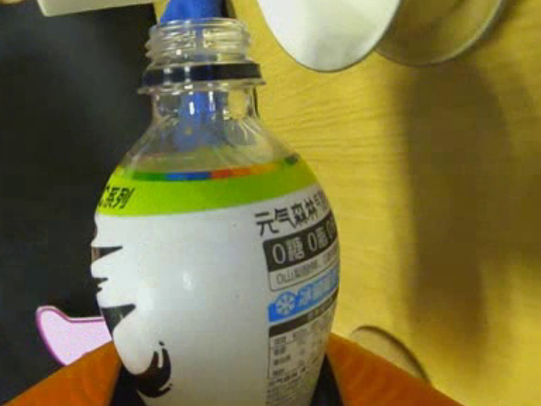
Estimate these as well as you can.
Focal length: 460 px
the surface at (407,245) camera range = 255 millimeters
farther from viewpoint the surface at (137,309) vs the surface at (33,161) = the surface at (33,161)
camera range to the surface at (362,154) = 268 millimeters
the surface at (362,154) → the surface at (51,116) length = 515 millimeters
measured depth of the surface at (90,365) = 112 millimeters
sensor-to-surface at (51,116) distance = 599 millimeters
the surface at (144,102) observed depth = 670 millimeters
